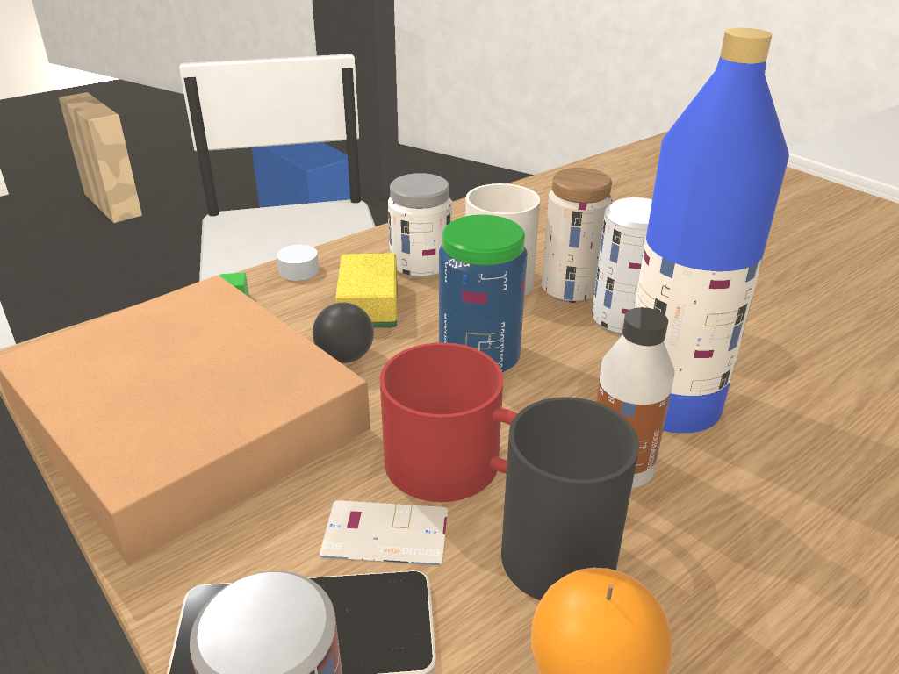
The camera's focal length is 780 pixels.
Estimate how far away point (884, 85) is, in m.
2.638
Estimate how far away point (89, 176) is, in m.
3.115
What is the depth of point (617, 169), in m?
1.137
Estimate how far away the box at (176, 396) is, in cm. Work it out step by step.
Real size ≈ 21.5 cm
Endpoints: (54, 466), (295, 330)
Size in the image = √((295 - 54)² + (466 - 330)²) = 277 px
Distance from the camera = focal length × real size / size in the image = 780 × 21.5 / 277 = 60.5 cm
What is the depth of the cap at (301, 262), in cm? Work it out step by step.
Real size ≈ 4.4 cm
Endpoints: (277, 262), (318, 262)
Size in the image = 318 - 277 = 41 px
Distance from the camera = focal length × real size / size in the image = 780 × 4.4 / 41 = 83.7 cm
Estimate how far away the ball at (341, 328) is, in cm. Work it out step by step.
Real size ≈ 5.5 cm
Endpoints: (320, 313), (369, 348)
Size in the image = √((369 - 320)² + (348 - 313)²) = 60 px
Distance from the camera = focal length × real size / size in the image = 780 × 5.5 / 60 = 71.5 cm
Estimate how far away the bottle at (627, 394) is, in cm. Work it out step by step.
Real size ≈ 5.1 cm
Endpoints: (598, 389), (668, 403)
Size in the image = √((668 - 598)² + (403 - 389)²) = 71 px
Distance from the camera = focal length × real size / size in the image = 780 × 5.1 / 71 = 56.0 cm
